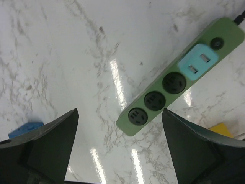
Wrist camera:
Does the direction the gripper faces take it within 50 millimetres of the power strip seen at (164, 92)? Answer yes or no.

No

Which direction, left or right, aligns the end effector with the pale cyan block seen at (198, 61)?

Right

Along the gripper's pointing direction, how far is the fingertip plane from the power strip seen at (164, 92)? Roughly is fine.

81 millimetres

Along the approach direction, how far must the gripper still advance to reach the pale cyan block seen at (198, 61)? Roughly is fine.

63 millimetres

